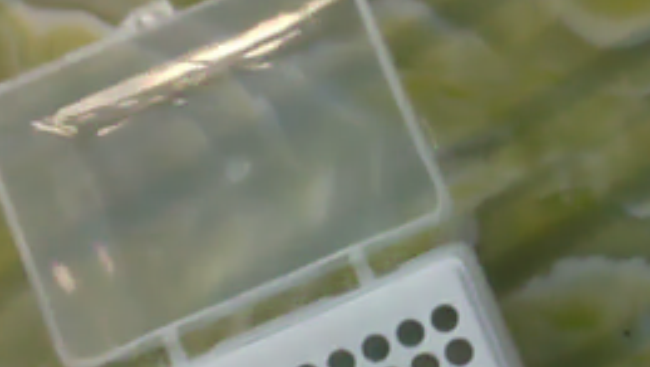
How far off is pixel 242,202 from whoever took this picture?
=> The camera is 374 mm from pixel 242,202.
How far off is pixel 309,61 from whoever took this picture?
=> The camera is 369 mm from pixel 309,61.
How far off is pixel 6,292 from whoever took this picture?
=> The camera is 389 mm from pixel 6,292.
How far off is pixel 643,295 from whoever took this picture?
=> The camera is 355 mm from pixel 643,295.
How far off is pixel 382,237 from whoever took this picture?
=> The camera is 367 mm from pixel 382,237.
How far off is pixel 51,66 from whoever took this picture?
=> The camera is 382 mm from pixel 51,66.
